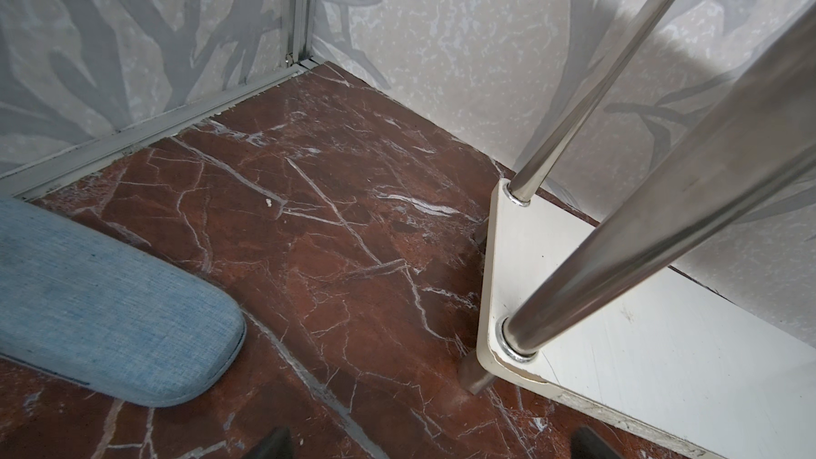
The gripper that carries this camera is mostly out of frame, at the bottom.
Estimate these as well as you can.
Does aligning the hand with the grey-blue woven-fabric case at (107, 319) involve moving right? (yes/no)
no
Report the grey-blue woven-fabric case's offset above or below the gripper's aim line in the gripper's own frame. Answer in meters. Tell me briefly.
Looks like 0.005 m up.
